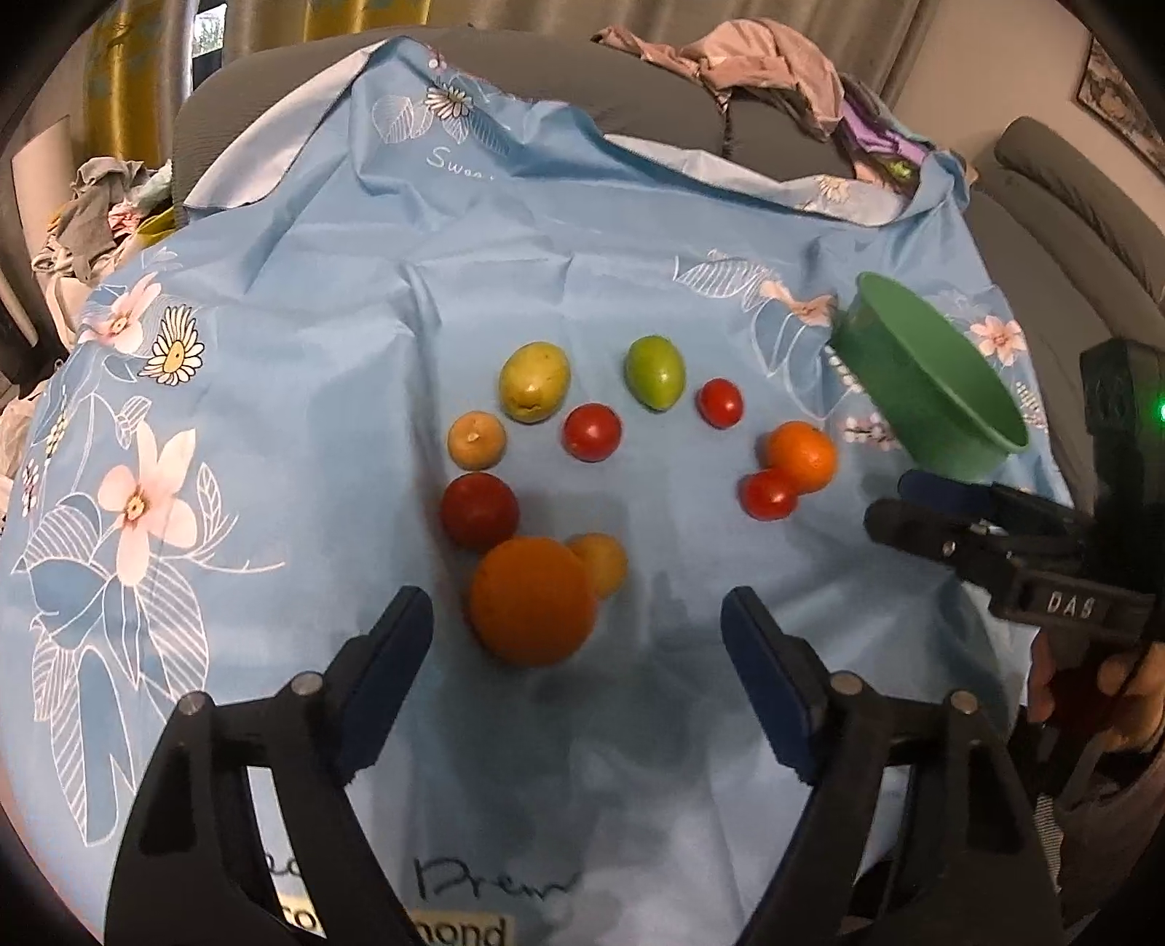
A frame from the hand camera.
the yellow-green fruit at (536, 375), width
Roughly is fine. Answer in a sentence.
My estimate is 3 cm.
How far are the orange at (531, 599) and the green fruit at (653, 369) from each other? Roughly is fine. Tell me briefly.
Just about 15 cm.
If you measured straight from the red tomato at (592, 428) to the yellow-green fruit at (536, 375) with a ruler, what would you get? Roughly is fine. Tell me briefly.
About 4 cm apart.
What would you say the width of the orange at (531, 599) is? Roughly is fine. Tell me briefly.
4 cm
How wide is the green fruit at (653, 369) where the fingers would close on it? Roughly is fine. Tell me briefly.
Probably around 3 cm.
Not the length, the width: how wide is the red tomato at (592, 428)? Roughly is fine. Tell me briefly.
3 cm
